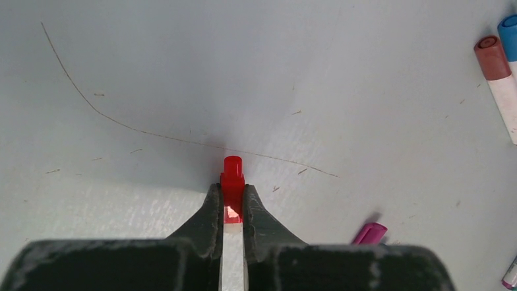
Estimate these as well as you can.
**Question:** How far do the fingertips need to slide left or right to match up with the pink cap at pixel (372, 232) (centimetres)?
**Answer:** Roughly 10 centimetres to the right.

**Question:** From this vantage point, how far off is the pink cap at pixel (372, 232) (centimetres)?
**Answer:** About 21 centimetres.

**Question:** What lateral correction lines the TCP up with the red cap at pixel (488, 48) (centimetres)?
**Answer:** Close to 16 centimetres to the right.

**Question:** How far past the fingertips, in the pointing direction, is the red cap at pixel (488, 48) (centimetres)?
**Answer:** The red cap at pixel (488, 48): 8 centimetres.

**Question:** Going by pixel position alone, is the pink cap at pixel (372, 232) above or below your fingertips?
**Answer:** The pink cap at pixel (372, 232) appears below the fingertips in the photo.

